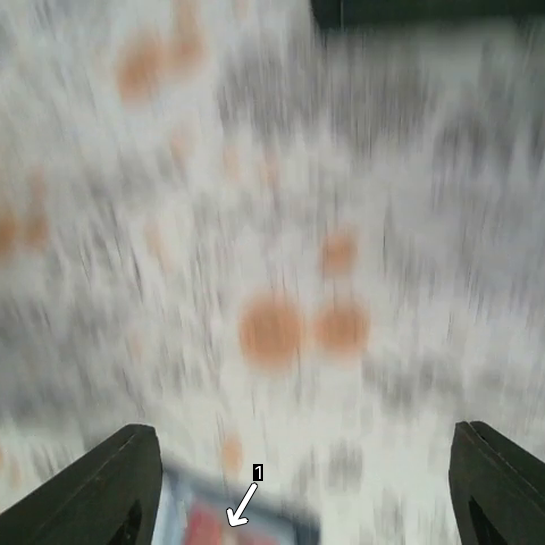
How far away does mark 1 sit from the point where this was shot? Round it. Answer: Roughly 10 in.
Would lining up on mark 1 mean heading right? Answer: No.
